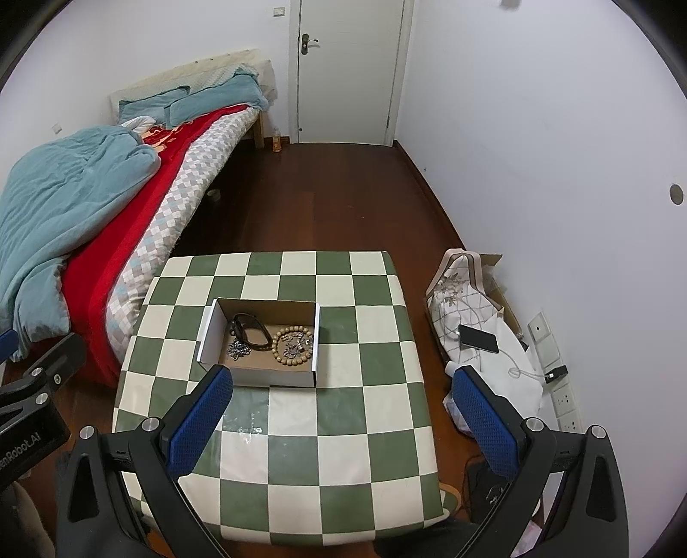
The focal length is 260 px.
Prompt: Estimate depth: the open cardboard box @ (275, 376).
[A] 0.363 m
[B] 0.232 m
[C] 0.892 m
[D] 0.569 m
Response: A

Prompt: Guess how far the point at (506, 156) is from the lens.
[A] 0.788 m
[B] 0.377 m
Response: A

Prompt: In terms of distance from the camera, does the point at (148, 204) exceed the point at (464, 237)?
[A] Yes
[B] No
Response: B

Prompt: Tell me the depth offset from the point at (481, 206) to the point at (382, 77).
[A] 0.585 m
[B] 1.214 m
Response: A

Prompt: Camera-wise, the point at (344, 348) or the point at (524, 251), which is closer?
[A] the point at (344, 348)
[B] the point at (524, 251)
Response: A

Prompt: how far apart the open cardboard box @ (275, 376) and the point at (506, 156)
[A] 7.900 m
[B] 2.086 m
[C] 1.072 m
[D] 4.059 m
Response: C

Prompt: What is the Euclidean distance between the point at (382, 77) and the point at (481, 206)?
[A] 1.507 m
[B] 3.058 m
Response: A

